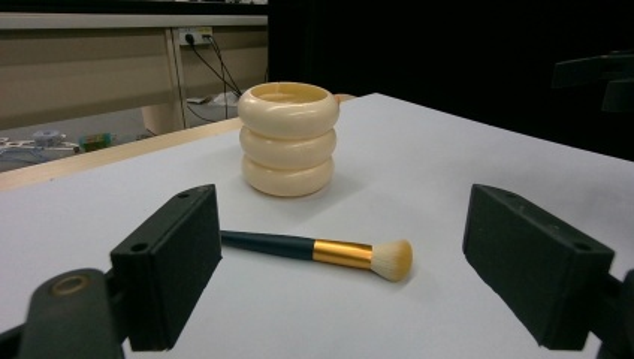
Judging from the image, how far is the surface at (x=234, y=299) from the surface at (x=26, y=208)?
0.223 meters
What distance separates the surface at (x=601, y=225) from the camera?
0.337 meters
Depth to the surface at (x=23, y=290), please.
0.217 meters
